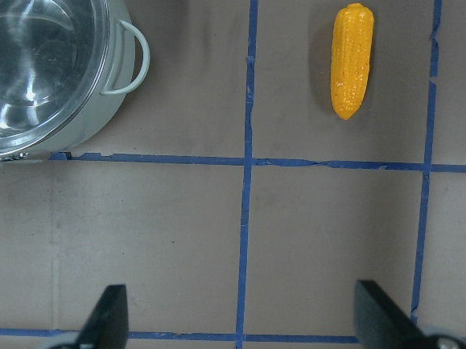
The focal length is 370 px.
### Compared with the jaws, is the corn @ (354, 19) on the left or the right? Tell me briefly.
Right, as far as I can tell.

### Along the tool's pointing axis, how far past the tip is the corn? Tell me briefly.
It's 293 millimeters.

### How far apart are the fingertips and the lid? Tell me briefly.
Around 360 millimeters to the lid.

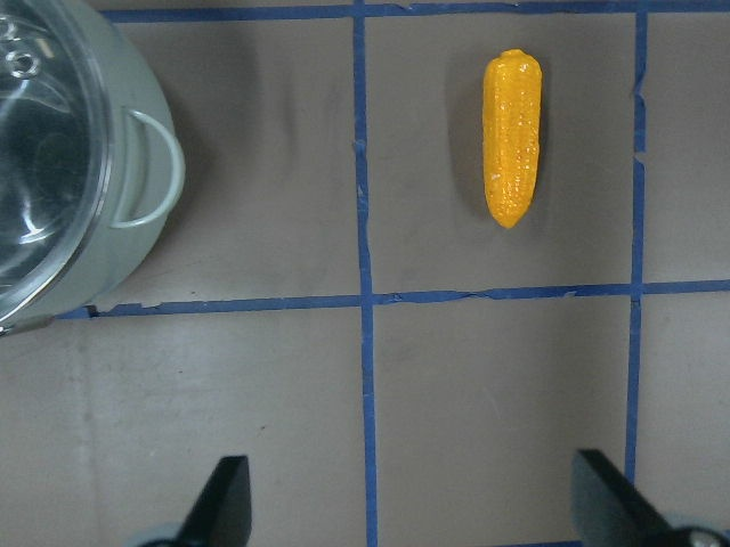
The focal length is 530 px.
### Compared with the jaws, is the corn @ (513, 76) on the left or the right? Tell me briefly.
Right, as far as I can tell.

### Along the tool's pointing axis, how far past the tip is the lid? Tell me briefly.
It's 245 millimeters.

